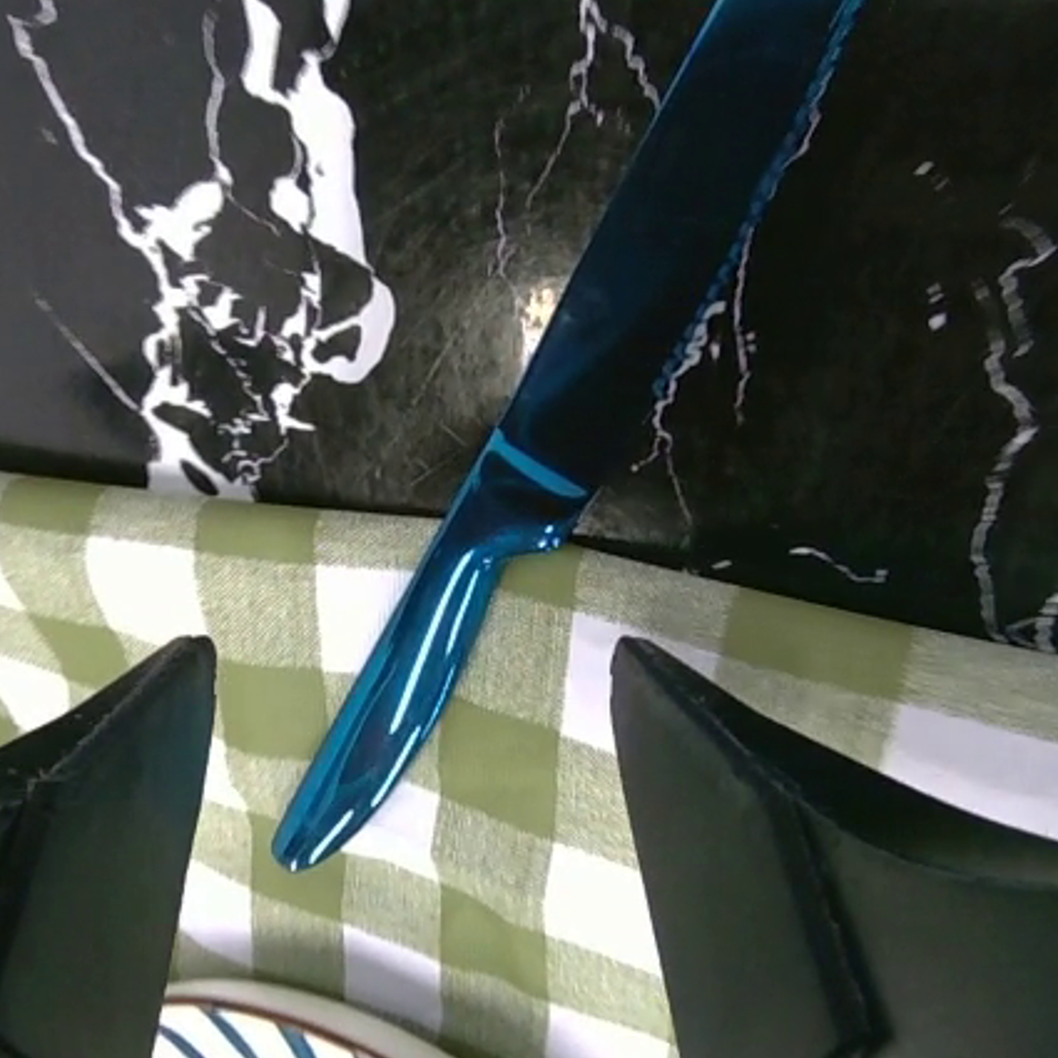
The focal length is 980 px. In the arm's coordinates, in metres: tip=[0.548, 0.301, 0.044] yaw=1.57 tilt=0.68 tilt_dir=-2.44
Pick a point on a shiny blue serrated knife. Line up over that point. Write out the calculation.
Shiny blue serrated knife: at (740, 108)
Where the gripper would land: (468, 608)
Offset right in the picture ≈ 0.037 m
Offset up in the picture ≈ 0.078 m
Picture right, in the arm's axes = (cos(yaw), sin(yaw)) = (cos(1.57), sin(1.57)) = (0.001, 1.000)
Picture up, in the arm's axes = (-sin(yaw), cos(yaw)) = (-1.000, 0.001)
Move = offset right * picture right + offset up * picture up = 0.037 * (0.001, 1.000) + 0.078 * (-1.000, 0.001) = (-0.078, 0.037) m
Target = tip + move = (0.548, 0.301) + (-0.078, 0.037) = (0.470, 0.338) m
Distance to move = sqrt((-0.078)^2 + 0.037^2) = 0.086 m
Already lined up (within 0.02 m)? 0.086 >= 0.02, so no
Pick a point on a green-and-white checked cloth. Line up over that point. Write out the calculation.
Green-and-white checked cloth: at (479, 917)
Where the gripper would land: (468, 608)
Offset right in the picture ≈ 0.000 m
Offset up in the picture ≈ -0.074 m
Picture right, in the arm's axes = (cos(yaw), sin(yaw)) = (cos(1.57), sin(1.57)) = (0.001, 1.000)
Picture up, in the arm's axes = (-sin(yaw), cos(yaw)) = (-1.000, 0.001)
Move = offset right * picture right + offset up * picture up = 0.000 * (0.001, 1.000) + (-0.074) * (-1.000, 0.001) = (0.074, 0.000) m
Target = tip + move = (0.548, 0.301) + (0.074, 0.000) = (0.622, 0.301) m
Distance to move = sqrt(0.074^2 + 0.000^2) = 0.074 m
Already lined up (within 0.02 m)? 0.074 >= 0.02, so no
